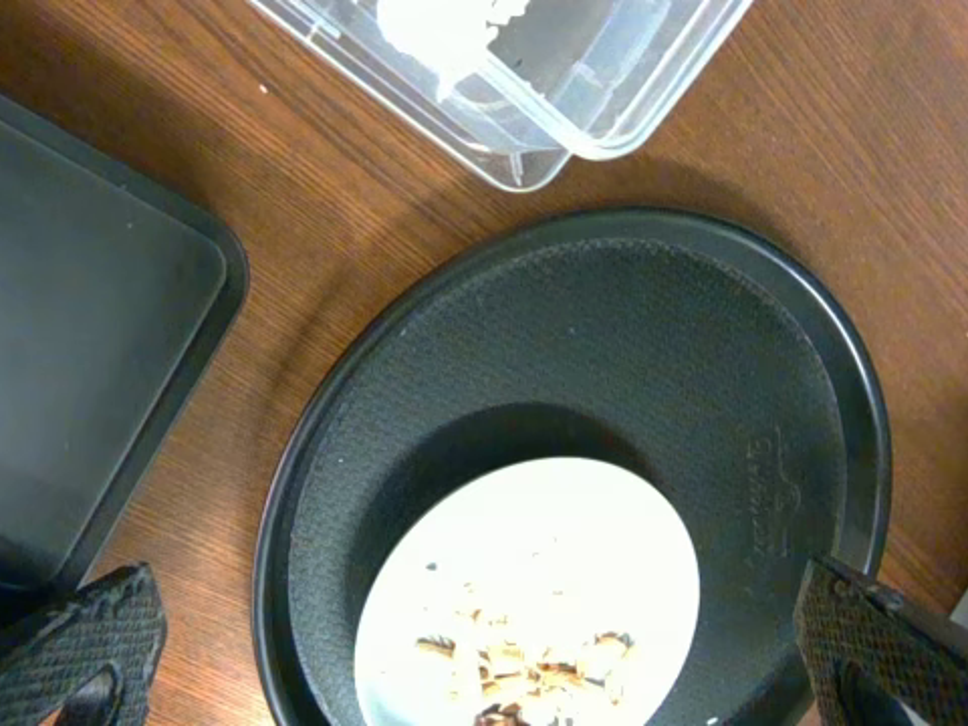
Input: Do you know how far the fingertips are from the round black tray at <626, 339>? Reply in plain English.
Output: Right now, the round black tray at <626, 339> is 25.7 centimeters from the gripper tips.
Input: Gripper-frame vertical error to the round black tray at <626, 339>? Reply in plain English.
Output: For the arm to point straight at the round black tray at <626, 339>, its up/down shift in the gripper's own frame is 6.5 centimeters down.
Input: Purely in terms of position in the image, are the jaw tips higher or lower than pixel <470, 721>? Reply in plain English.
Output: The jaw tips are higher in the image.
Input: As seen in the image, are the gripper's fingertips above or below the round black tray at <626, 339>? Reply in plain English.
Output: In the image, the gripper's fingertips are below the round black tray at <626, 339>.
